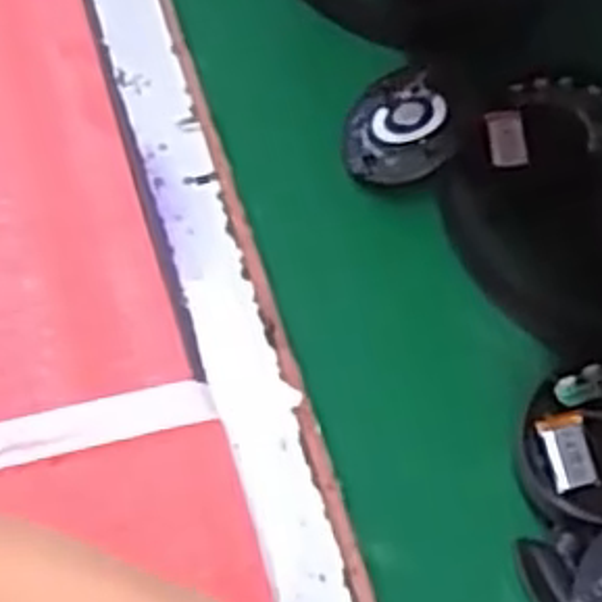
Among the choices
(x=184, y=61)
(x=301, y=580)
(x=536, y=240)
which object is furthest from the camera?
(x=184, y=61)

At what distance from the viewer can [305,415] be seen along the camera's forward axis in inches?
19.75

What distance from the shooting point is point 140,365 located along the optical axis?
19.71 inches

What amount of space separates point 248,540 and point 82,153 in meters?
0.212

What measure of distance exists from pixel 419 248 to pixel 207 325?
11.3 cm

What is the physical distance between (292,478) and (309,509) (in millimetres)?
15

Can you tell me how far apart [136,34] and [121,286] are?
0.166 meters

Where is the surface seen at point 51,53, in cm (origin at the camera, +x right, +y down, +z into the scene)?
(-12.7, -12.6, 59.4)

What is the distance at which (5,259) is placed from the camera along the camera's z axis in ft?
1.724

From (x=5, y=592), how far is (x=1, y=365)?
144 mm

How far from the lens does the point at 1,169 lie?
21.79 inches

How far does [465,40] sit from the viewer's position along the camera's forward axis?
633 millimetres

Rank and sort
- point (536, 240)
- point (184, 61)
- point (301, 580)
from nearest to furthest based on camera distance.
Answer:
point (301, 580), point (536, 240), point (184, 61)

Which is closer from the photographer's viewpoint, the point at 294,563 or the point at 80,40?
the point at 294,563

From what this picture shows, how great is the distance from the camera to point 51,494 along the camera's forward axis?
1.524 ft

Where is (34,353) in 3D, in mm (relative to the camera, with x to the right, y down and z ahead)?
(-113, 22, 499)

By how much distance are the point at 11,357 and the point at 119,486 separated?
0.076 meters

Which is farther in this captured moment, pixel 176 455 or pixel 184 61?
pixel 184 61

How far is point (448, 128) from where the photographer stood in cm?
56.8

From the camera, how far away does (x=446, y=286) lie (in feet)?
1.813

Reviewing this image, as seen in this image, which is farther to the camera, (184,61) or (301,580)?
(184,61)

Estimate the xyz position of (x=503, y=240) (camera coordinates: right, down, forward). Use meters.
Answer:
(0.096, -0.029, 0.555)

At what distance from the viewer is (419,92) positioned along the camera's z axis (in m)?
0.587
